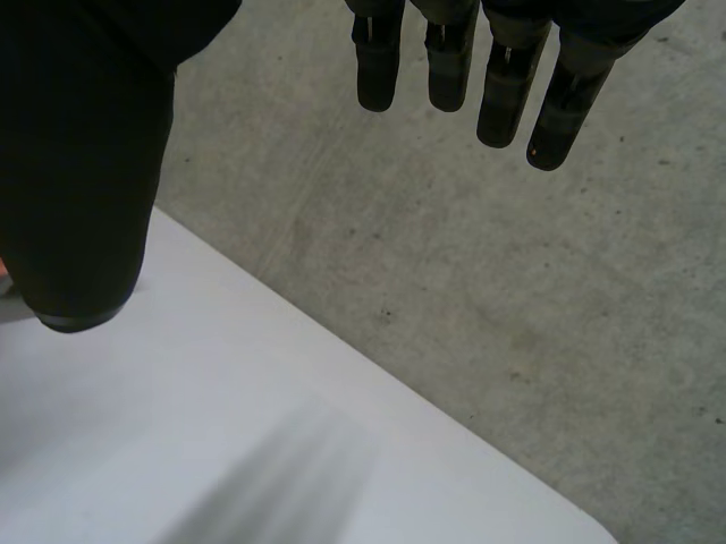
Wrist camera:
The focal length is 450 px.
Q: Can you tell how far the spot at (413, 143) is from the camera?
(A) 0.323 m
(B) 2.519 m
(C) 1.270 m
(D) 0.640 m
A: D
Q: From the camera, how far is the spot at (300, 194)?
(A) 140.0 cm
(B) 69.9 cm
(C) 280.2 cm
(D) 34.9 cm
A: B
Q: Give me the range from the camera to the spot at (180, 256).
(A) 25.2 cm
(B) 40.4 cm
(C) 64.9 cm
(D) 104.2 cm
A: C
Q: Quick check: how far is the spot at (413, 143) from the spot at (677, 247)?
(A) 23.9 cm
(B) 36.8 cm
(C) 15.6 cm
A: B
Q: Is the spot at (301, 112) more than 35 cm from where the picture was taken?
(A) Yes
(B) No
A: A
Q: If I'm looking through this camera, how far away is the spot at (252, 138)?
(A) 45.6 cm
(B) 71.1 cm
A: B
